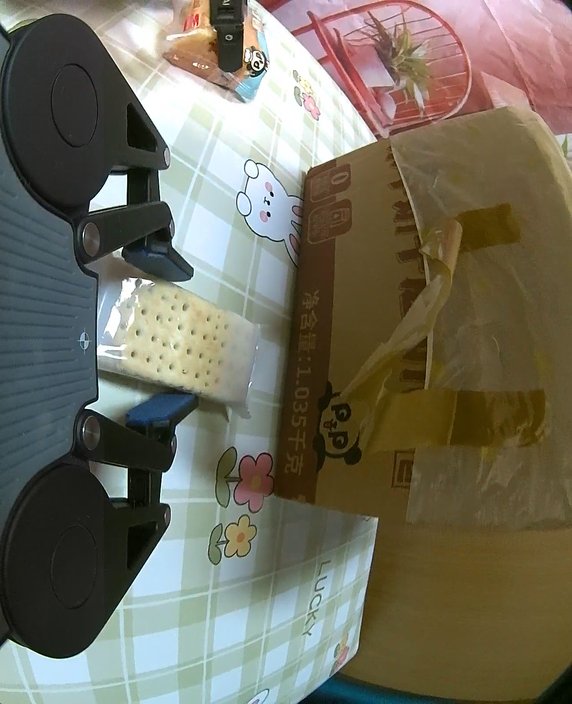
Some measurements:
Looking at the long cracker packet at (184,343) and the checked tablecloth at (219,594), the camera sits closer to the long cracker packet.
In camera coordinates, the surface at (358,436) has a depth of 186 mm.
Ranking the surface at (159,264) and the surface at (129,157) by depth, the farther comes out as the surface at (159,264).
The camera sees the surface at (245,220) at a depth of 228 mm.
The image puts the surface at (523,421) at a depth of 122 mm.
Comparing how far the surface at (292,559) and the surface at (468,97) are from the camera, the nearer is the surface at (292,559).
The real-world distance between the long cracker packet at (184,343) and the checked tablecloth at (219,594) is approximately 171 mm.
